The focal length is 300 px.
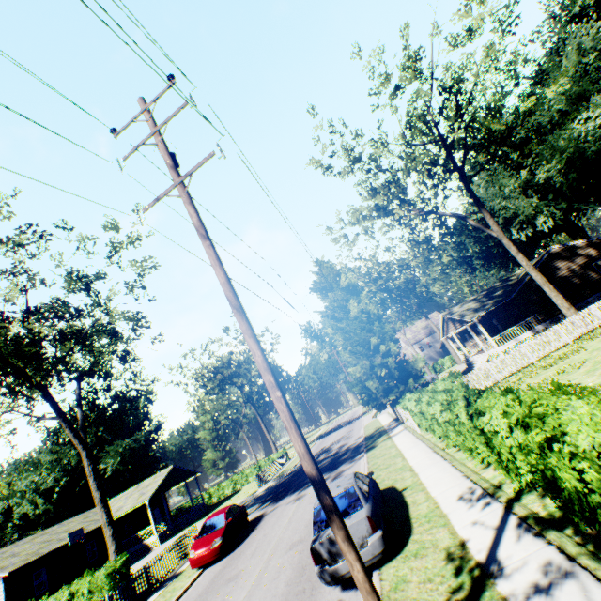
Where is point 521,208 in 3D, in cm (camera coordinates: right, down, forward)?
(2518, -1043, 3422)

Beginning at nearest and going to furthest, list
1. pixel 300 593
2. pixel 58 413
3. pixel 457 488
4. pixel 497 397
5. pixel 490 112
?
1. pixel 497 397
2. pixel 300 593
3. pixel 457 488
4. pixel 58 413
5. pixel 490 112

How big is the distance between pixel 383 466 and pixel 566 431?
474 inches

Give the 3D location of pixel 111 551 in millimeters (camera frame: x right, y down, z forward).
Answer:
(-10380, 13780, 16484)

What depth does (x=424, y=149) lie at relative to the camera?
2162cm

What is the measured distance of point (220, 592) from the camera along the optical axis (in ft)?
34.8

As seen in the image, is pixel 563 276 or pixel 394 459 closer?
pixel 394 459

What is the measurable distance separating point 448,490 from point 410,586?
360 centimetres

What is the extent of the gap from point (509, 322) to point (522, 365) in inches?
657

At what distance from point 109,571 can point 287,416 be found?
1725cm

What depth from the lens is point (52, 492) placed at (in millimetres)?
42750

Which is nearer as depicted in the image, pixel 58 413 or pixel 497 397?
pixel 497 397

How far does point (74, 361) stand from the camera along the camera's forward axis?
21891 mm

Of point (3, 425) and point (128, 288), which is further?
point (3, 425)

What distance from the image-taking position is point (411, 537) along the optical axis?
724 centimetres

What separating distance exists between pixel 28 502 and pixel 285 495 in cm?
4391

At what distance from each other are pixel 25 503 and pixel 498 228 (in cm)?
6439

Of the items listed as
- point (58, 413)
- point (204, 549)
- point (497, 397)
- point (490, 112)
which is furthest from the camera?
point (490, 112)

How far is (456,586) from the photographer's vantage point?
5082 mm

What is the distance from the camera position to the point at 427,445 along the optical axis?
45.6ft

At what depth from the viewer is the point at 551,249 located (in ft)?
95.6

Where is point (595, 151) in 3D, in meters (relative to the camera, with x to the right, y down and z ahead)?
(30.77, -15.51, 31.31)

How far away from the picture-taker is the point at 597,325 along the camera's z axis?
61.8 feet
